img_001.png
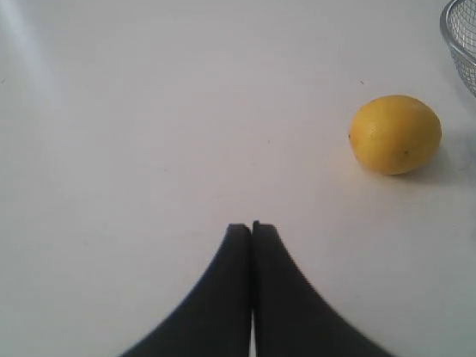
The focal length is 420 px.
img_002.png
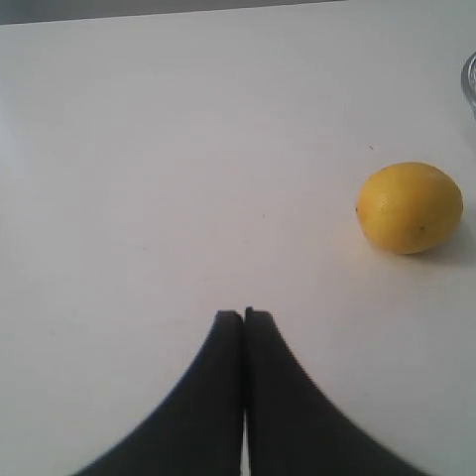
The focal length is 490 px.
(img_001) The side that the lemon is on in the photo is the right.
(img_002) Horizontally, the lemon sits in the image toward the right.
